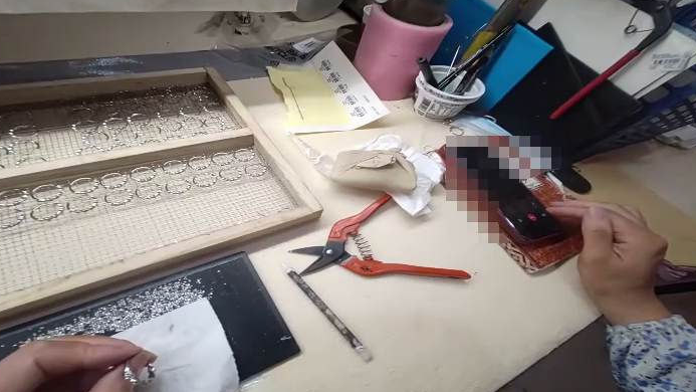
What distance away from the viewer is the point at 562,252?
13.54 inches

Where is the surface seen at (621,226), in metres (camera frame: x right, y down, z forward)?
(0.236, 0.035, 0.291)

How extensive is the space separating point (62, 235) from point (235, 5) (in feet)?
0.900

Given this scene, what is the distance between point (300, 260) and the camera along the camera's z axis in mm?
273

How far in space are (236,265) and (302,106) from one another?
0.271 meters

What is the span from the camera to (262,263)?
10.44 inches

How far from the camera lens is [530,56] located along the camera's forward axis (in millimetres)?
385

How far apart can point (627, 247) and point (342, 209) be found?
0.814 ft

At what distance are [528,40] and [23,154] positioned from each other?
54.7cm

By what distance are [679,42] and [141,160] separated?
491mm

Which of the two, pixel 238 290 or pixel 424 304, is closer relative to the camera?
pixel 238 290

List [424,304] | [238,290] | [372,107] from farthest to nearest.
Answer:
1. [372,107]
2. [424,304]
3. [238,290]

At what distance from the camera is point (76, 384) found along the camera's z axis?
16.4cm

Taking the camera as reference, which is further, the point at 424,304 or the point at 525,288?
the point at 525,288

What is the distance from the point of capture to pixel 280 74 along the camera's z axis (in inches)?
16.93

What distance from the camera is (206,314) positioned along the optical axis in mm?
228

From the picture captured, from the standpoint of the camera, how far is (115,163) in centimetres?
27.0

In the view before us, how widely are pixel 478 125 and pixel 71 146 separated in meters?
0.471

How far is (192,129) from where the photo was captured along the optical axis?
0.330 m

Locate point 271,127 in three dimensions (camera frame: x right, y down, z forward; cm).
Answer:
(-9.2, -10.6, 36.7)

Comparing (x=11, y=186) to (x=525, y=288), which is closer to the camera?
(x=11, y=186)

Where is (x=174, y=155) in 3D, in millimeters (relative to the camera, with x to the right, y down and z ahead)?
(-166, -51, 291)

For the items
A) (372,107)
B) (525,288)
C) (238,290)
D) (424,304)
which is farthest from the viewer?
(372,107)
